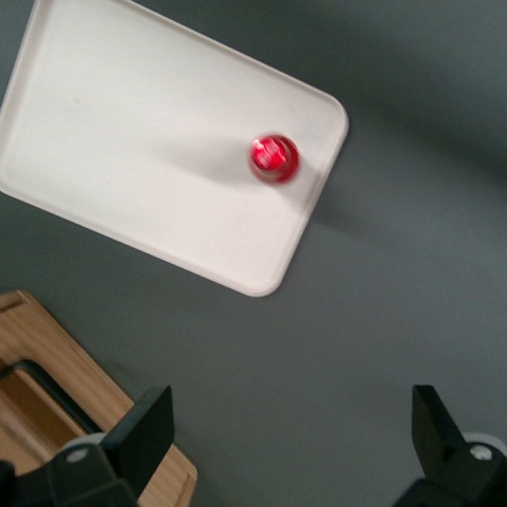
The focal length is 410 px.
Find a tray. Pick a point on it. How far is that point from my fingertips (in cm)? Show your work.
Where the fingertips would meet: at (288, 393), depth ≈ 15.5 cm
Tray: at (129, 138), depth ≈ 49.3 cm
Forward = object depth - fingertip depth = 49.3 - 15.5 = 33.8 cm
Right of the fingertips ≈ -21.5 cm
Down from the fingertips ≈ -19.4 cm
Distance = √(forward² + right² + down²) = √(33.8² + (-21.5)² + (-19.4)²) = 44.5 cm
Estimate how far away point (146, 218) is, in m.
0.509
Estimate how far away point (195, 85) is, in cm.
48.8
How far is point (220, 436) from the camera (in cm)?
56.2
